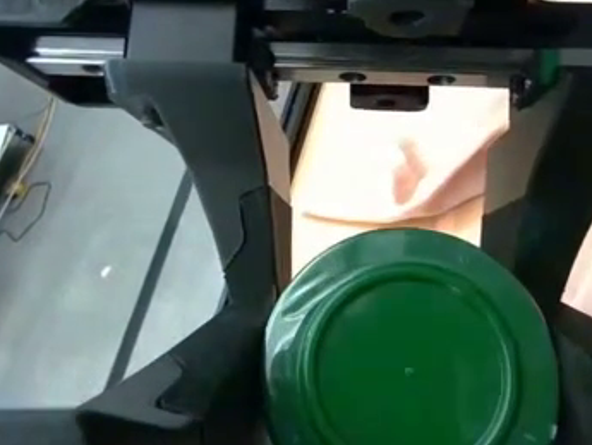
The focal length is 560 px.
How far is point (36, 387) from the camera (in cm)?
210.4
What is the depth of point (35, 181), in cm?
286.5
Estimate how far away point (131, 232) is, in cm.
221.3
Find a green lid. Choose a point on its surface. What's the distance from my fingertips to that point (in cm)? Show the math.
Where the fingertips would meet: pixel (379, 311), depth ≈ 11.0 cm
Green lid: pixel (412, 382), depth ≈ 7.8 cm
Ahead = object depth − fingertip depth = 7.8 − 11.0 = -3.2 cm
Right of the fingertips ≈ 0.2 cm
Down from the fingertips ≈ 0.4 cm
Distance = √(ahead² + right² + down²) = √((-3.2)² + 0.2² + 0.4²) = 3.2 cm
